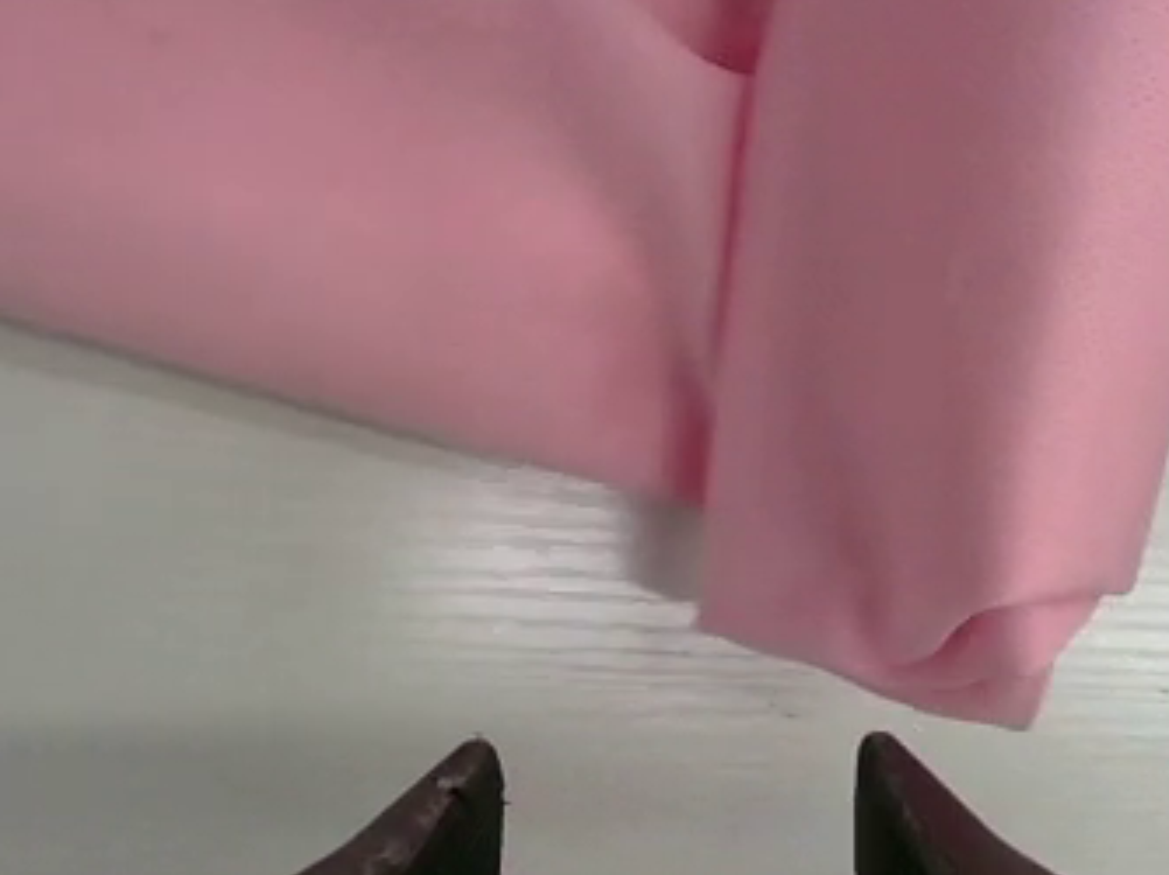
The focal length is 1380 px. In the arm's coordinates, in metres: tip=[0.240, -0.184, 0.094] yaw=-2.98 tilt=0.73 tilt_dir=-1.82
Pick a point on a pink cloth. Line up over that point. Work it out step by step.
Pink cloth: at (736, 134)
Spot straight below the gripper: (494, 595)
Gap right in the picture: about 0.039 m
Gap up in the picture: about 0.075 m
Picture right, in the arm's axes = (cos(yaw), sin(yaw)) = (cos(-2.98), sin(-2.98)) = (-0.987, -0.161)
Picture up, in the arm's axes = (-sin(yaw), cos(yaw)) = (0.161, -0.987)
Move = gap right * picture right + gap up * picture up = 0.039 * (-0.987, -0.161) + 0.075 * (0.161, -0.987) = (-0.026, -0.080) m
New position = tip + move = (0.240, -0.184) + (-0.026, -0.080) = (0.214, -0.264) m
Length of the move = sqrt((-0.026)^2 + (-0.080)^2) = 0.084 m
Lined up before the move (within 0.02 m)? 0.084 >= 0.02, so no
